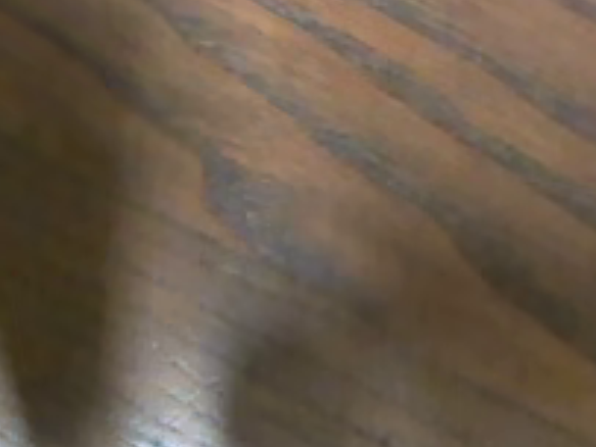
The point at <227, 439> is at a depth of 15.9 centimetres.
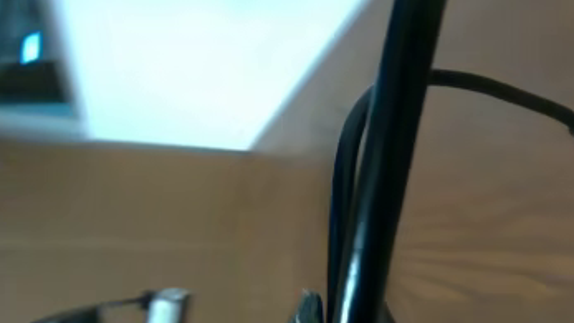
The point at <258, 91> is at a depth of 91.9 centimetres.
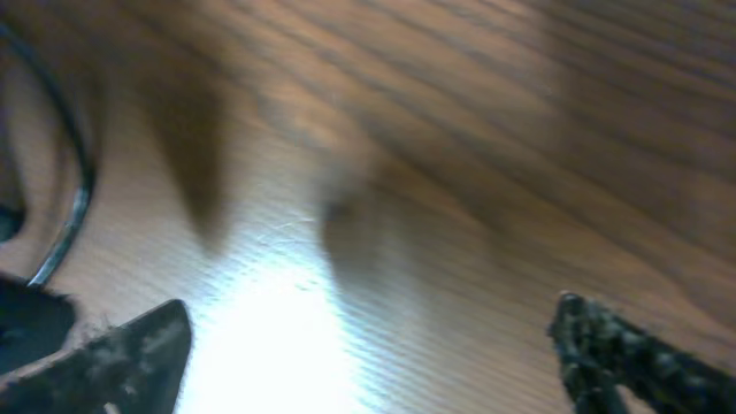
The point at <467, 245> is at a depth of 14.7 centimetres.
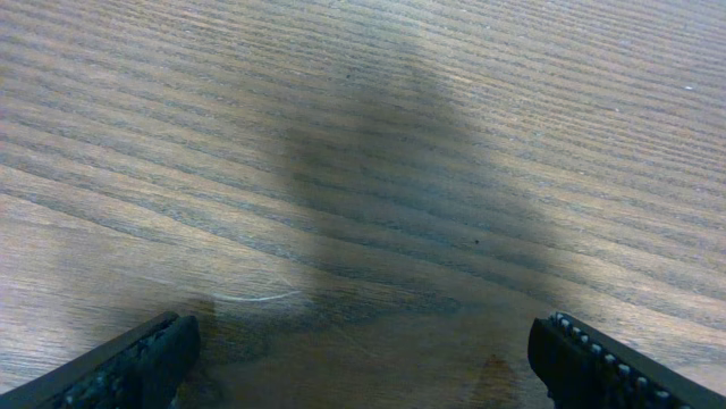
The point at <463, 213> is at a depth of 12.1 centimetres.
